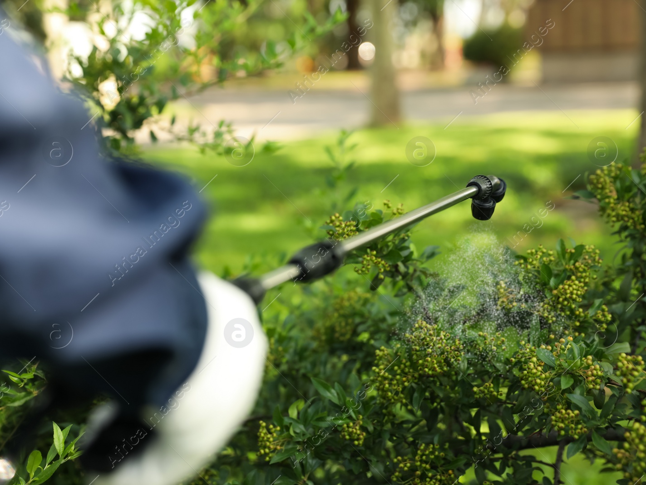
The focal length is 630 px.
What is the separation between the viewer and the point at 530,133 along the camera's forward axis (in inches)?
379

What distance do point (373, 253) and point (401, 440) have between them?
0.48m

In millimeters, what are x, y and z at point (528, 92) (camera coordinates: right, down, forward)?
(5616, -4087, 17235)

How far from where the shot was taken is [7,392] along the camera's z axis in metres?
1.50

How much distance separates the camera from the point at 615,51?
56.6ft

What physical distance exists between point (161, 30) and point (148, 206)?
161cm

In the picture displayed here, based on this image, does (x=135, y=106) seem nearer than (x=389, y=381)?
No

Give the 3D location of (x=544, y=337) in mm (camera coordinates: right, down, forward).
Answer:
(529, 228, 1508)

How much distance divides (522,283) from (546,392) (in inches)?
12.7

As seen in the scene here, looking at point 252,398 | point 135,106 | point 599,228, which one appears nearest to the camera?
point 252,398

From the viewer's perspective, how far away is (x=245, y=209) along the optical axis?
269 inches

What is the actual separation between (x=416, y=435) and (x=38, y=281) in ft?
3.85

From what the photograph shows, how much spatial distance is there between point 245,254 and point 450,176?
271cm

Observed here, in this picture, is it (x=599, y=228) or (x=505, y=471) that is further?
(x=599, y=228)

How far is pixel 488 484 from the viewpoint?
1.52 m

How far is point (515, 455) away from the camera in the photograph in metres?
1.60

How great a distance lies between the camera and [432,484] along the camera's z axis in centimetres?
150

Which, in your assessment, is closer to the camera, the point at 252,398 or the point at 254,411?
the point at 252,398

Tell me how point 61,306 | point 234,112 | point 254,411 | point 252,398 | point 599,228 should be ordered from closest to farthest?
point 61,306
point 252,398
point 254,411
point 599,228
point 234,112

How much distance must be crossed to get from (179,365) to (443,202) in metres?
0.65

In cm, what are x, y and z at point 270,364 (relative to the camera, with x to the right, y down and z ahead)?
(-16, 37, 190)

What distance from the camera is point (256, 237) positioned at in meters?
5.87

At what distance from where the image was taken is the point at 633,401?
1323 mm
